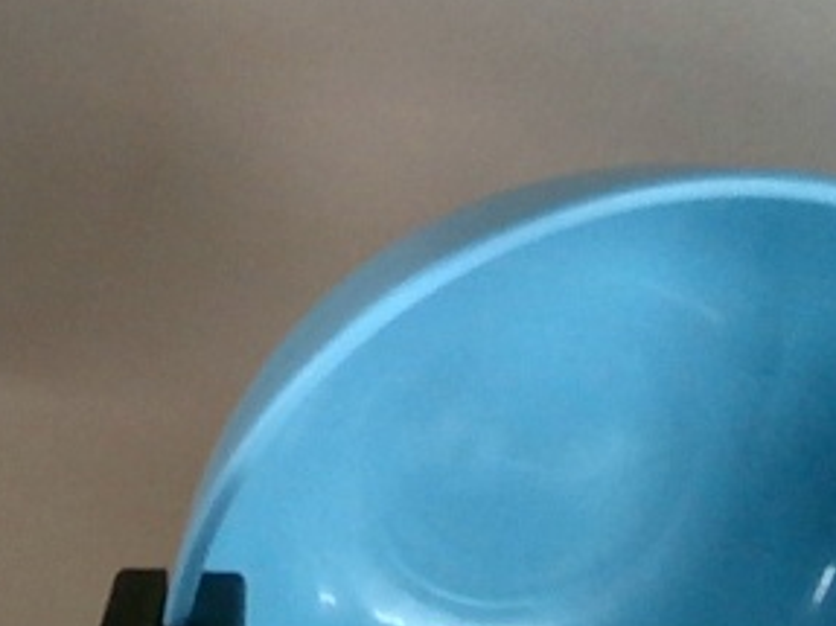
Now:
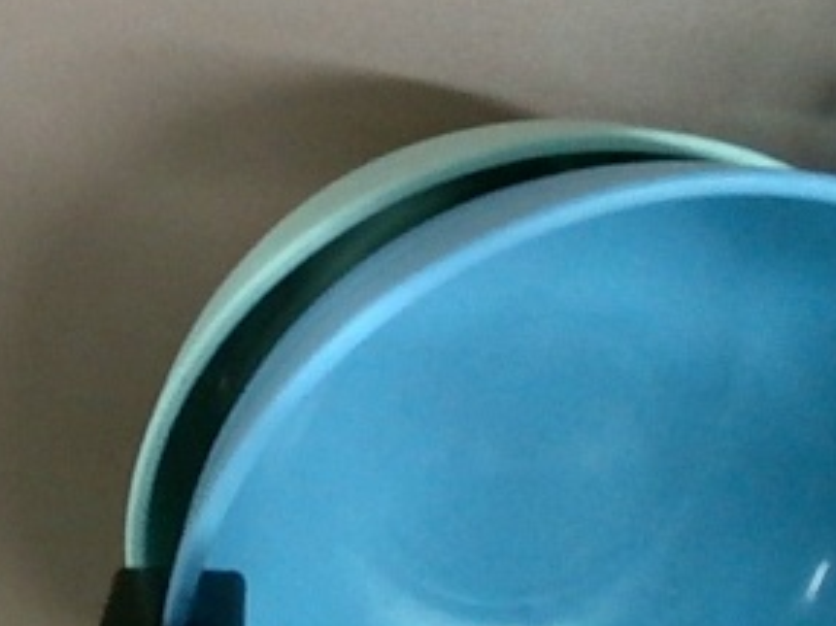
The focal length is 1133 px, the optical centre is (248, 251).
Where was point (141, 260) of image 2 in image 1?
hidden
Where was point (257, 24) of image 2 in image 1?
hidden
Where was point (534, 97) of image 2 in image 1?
hidden
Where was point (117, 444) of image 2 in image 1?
out of view
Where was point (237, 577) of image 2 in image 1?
on the gripper
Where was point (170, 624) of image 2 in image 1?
on the gripper
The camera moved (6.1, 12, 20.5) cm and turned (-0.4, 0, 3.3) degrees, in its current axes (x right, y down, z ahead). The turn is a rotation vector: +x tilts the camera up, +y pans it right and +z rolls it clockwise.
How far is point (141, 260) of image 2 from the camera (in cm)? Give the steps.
In image 1: hidden, so can't triangulate
Depth ≈ 21.6 cm
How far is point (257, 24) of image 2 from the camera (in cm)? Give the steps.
In image 1: hidden, so can't triangulate
Depth ≈ 20.1 cm
